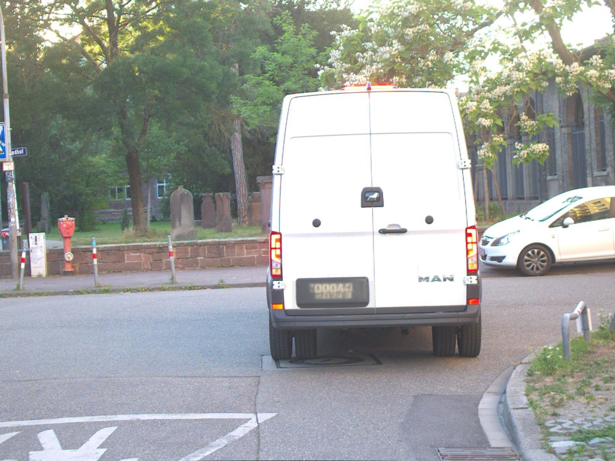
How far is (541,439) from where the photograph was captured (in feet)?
28.2

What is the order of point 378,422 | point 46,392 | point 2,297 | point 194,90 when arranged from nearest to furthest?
point 378,422, point 46,392, point 2,297, point 194,90

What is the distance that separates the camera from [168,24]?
53106 mm

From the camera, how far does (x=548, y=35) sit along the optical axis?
26158 mm

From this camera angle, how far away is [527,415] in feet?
30.4

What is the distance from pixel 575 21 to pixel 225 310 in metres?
10.3

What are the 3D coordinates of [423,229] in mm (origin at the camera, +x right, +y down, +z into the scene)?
(1036, -5, 11750)

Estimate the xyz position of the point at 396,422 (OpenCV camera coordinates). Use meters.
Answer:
(0.66, 1.41, 9.73)

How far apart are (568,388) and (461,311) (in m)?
1.63

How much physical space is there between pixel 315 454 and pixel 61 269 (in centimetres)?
2061

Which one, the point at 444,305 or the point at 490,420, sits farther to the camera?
the point at 444,305

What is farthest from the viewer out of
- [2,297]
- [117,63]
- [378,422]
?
[117,63]

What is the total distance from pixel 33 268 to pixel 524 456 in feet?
70.2

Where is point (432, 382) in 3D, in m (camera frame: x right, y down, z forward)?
(1.11, 1.33, 11.67)

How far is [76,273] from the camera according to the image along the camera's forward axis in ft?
93.0

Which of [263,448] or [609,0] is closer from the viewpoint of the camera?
[263,448]

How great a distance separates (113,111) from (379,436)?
3718cm

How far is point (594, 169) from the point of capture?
4792 centimetres

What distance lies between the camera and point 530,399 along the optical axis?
9925mm

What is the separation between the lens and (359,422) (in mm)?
9708

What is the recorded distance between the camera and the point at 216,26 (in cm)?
4428

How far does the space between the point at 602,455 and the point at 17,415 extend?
15.2 feet

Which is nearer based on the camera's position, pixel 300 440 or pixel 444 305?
pixel 300 440
